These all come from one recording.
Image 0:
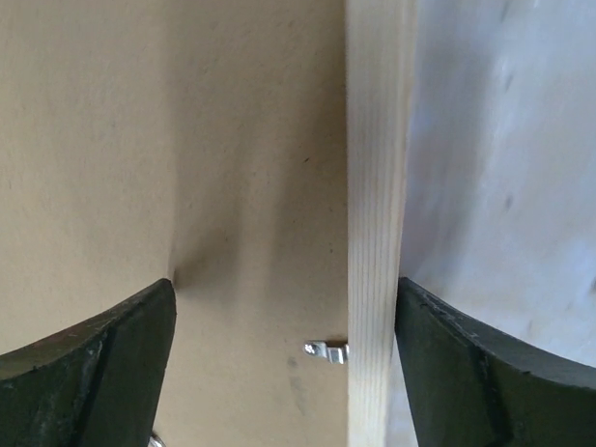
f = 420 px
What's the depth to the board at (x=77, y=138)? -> 13.7cm.
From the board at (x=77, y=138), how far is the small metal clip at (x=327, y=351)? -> 11.8cm.
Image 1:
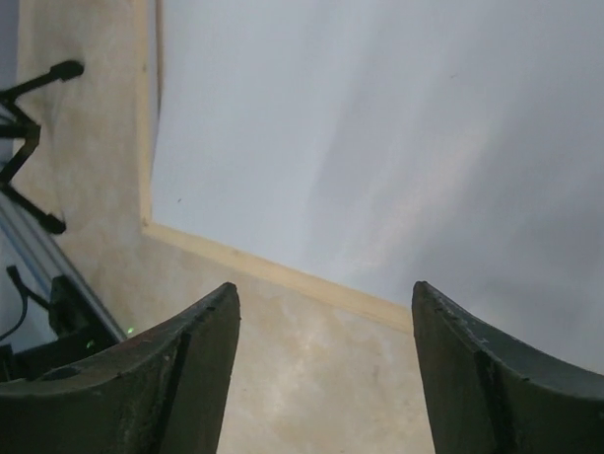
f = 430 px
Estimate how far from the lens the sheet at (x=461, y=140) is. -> 17.0cm.
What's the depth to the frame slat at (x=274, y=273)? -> 26.0cm.
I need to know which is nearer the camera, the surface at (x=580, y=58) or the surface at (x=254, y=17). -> The surface at (x=580, y=58).
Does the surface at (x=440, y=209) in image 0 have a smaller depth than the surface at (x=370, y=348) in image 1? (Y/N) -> Y.
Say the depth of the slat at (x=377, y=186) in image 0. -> 12.8cm.
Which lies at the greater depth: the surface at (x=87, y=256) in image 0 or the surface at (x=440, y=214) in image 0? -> The surface at (x=87, y=256) in image 0.
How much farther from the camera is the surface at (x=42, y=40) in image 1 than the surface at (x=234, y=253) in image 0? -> 26.7cm.
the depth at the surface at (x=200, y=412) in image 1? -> 10.5cm.
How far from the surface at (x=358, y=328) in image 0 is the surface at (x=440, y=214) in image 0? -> 5.0cm.
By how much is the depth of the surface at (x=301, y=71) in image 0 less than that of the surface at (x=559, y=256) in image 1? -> 3.7cm.
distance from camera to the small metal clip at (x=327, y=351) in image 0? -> 16.2cm.
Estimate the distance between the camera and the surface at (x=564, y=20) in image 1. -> 14.1cm.
